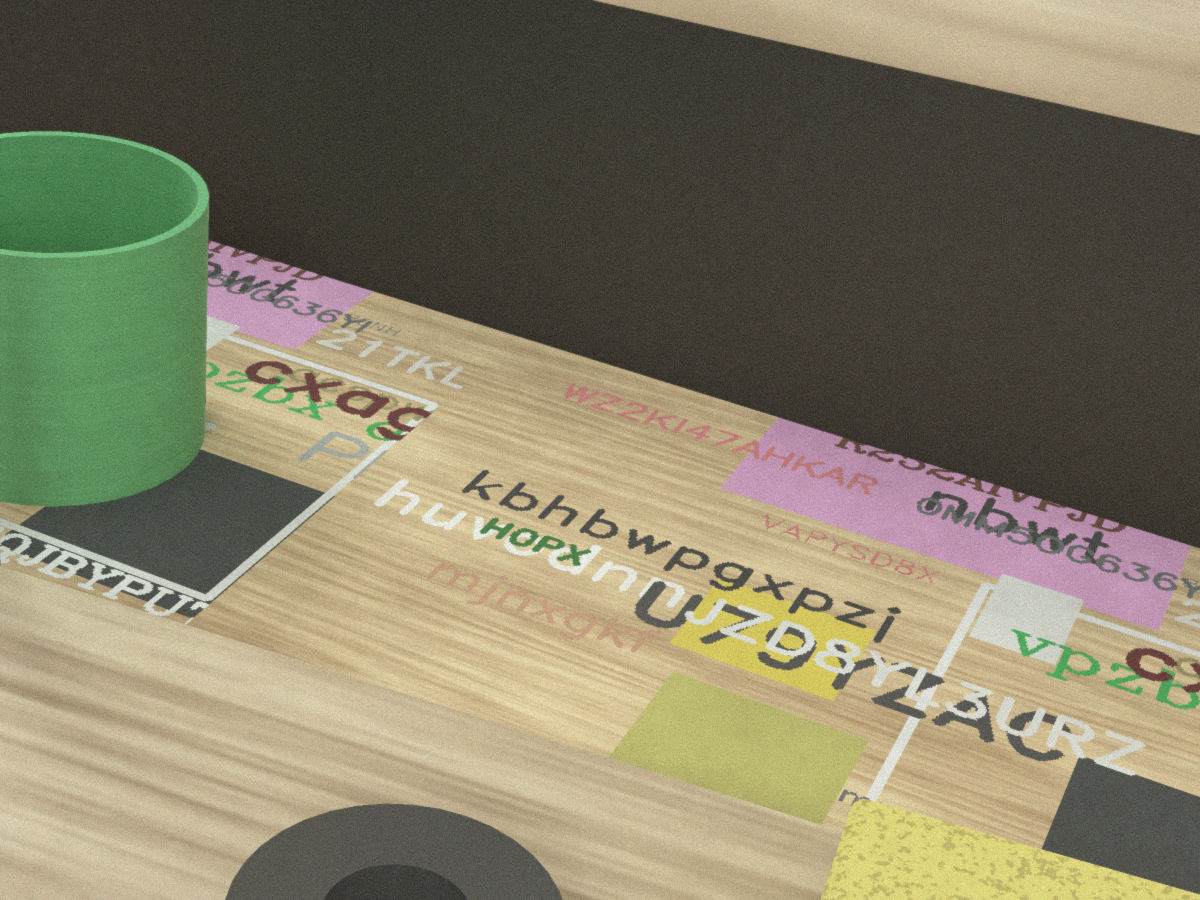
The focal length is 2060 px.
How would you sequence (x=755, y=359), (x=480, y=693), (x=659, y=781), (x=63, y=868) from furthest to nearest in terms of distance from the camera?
(x=755, y=359), (x=480, y=693), (x=659, y=781), (x=63, y=868)

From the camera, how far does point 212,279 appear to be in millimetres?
734

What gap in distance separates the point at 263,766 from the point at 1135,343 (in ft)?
0.983

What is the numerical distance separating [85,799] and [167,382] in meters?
0.159

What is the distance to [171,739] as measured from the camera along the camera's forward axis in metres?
0.498

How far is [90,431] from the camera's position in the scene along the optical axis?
0.589 m

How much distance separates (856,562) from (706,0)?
1.301 ft

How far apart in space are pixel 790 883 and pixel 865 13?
28.8 centimetres

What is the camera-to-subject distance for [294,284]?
0.738m

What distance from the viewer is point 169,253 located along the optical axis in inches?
22.81

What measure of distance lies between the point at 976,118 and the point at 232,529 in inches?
9.95

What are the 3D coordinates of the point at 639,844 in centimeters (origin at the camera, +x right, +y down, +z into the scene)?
(0.9, 9.3, 48.4)

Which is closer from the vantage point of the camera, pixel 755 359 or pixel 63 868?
pixel 63 868

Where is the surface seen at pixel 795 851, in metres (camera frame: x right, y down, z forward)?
(0.046, 0.095, 0.488)

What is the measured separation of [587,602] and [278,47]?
24.7 cm

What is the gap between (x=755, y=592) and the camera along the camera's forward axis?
23.62 inches

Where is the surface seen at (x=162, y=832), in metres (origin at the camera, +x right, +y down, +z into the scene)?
(-0.100, 0.087, 0.470)

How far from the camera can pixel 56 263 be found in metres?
0.559

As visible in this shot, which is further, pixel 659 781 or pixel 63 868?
pixel 659 781

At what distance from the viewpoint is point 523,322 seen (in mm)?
719

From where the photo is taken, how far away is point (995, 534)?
2.109 ft

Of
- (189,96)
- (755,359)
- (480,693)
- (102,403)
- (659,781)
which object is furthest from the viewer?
(189,96)

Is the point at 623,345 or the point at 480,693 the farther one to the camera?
the point at 623,345
